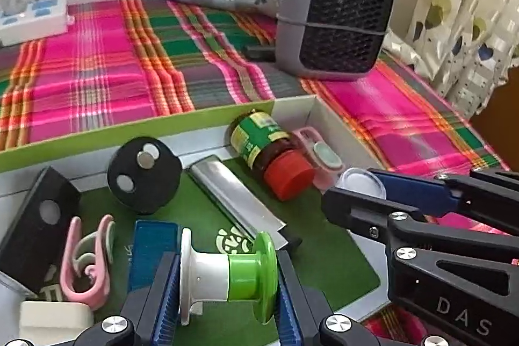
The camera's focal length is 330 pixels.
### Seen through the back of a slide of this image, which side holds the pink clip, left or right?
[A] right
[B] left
[A] right

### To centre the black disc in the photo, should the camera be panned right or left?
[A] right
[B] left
[B] left

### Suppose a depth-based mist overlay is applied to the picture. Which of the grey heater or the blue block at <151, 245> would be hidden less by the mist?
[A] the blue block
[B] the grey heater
[A] the blue block

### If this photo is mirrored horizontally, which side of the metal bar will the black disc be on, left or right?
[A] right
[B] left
[A] right

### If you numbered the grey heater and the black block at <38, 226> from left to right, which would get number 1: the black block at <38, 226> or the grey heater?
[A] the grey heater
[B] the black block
[B] the black block

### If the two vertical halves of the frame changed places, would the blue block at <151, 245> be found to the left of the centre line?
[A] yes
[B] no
[B] no

